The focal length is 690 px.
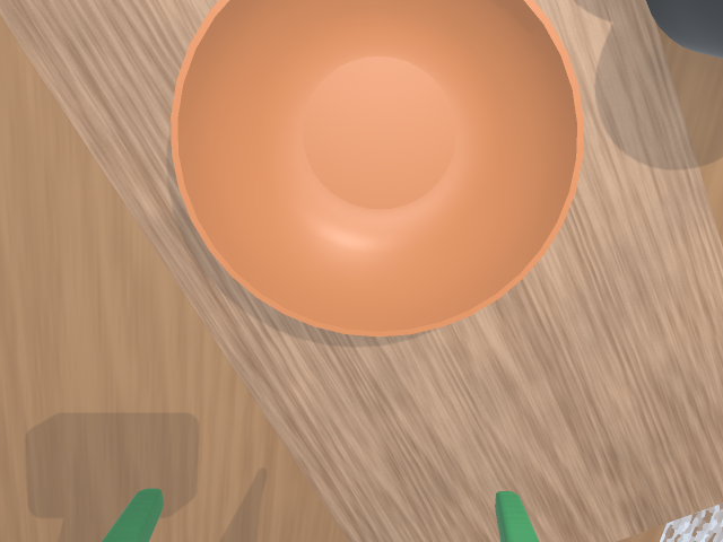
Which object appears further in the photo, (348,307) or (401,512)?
(401,512)

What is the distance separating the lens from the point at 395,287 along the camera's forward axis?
36.1 cm

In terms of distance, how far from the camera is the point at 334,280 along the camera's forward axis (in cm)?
36.1

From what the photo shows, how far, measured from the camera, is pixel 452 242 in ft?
1.180

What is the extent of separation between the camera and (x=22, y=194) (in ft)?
1.221

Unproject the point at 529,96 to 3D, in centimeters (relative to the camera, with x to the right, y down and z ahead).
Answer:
(7.9, -8.2, 32.2)

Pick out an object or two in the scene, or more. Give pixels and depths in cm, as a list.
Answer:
- bowl [377, 154]: 35.3 cm

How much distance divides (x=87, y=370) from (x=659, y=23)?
0.360 m

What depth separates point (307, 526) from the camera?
18.01 inches

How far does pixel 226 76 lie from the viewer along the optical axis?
0.320 meters

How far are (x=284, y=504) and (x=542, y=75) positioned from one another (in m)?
0.307

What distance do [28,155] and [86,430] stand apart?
16.9 centimetres

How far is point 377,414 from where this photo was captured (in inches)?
16.56

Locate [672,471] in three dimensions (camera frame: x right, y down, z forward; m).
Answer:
(0.199, 0.129, 0.434)

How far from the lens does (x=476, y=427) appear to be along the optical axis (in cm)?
42.3

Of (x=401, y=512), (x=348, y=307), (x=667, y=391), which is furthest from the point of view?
(x=401, y=512)

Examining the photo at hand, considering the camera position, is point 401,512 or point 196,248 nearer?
point 196,248

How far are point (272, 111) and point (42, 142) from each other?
0.391ft
